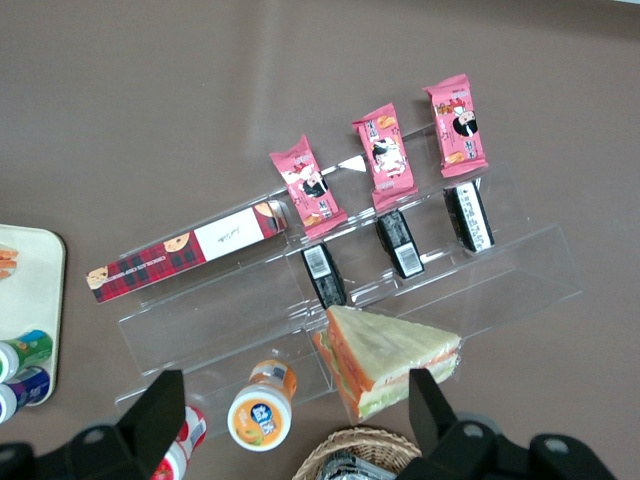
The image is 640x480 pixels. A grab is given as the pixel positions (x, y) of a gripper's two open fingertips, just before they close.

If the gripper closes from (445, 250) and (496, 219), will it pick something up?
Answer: Yes

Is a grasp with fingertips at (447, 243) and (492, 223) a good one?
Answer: Yes

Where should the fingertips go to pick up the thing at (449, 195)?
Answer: [[441, 222], [486, 211]]

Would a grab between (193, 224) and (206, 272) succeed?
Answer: Yes

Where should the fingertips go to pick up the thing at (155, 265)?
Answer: [[181, 229], [200, 274]]

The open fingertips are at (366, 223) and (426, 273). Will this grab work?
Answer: Yes

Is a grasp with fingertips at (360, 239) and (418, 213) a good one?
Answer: Yes

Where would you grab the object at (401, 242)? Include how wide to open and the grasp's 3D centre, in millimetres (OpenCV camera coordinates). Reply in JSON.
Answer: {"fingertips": [[376, 256], [418, 238]], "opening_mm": 52, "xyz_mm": [84, 8, 441]}

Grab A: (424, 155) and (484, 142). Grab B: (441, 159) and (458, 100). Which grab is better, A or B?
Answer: A

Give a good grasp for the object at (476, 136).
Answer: [[420, 137], [479, 122]]

